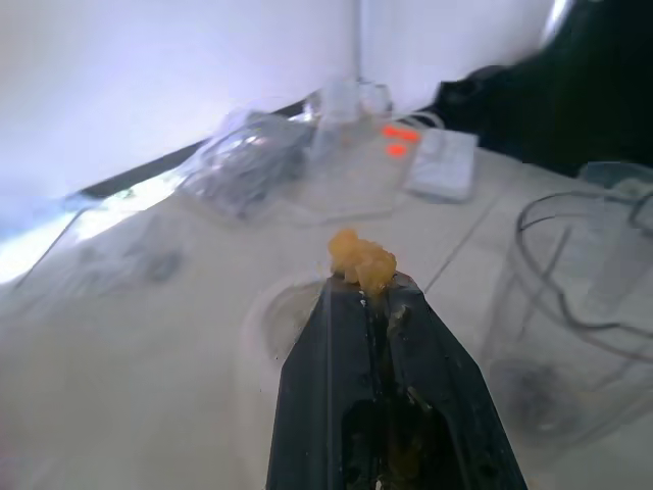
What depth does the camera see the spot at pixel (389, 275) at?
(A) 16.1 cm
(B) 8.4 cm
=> B
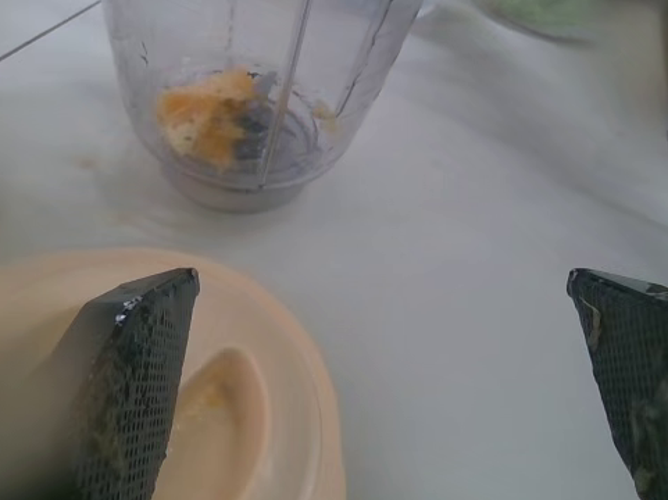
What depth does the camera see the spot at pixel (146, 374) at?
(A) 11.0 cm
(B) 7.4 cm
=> B
